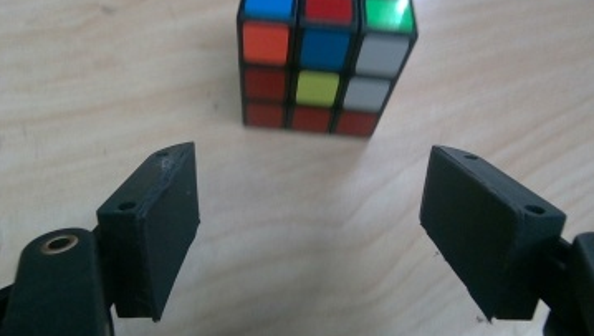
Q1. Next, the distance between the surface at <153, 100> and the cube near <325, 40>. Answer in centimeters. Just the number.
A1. 8.7

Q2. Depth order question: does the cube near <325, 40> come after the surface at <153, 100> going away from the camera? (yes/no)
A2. No

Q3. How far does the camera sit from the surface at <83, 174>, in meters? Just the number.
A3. 0.137

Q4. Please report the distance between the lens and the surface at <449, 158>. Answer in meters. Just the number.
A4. 0.091

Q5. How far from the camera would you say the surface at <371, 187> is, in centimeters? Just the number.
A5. 14.6

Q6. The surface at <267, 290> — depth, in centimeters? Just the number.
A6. 12.3

